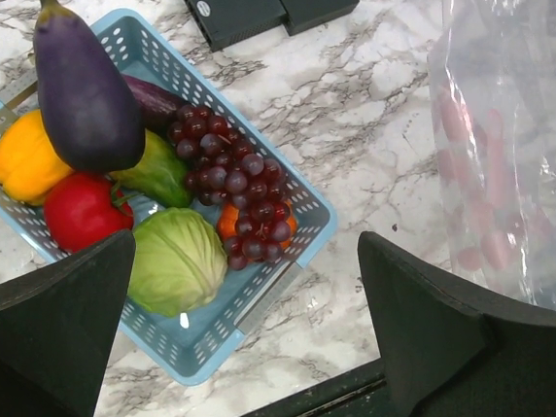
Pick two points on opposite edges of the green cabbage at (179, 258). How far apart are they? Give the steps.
True size ≈ 10.1 cm
Edge pixels: (174, 318), (184, 208)
Size in pixels = √((184 − 174)² + (318 − 208)²) = 110 px
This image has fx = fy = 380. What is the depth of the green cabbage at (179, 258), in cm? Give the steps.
Distance from the camera = focal length × true size / size in pixels = 380 × 10.1 / 110 = 34.9 cm
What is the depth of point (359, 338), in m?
0.447
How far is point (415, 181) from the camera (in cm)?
49.4
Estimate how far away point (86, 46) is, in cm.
29.8
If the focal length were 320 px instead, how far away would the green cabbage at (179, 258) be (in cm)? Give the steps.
Distance from the camera = focal length × true size / size in pixels = 320 × 10.1 / 110 = 29.4 cm
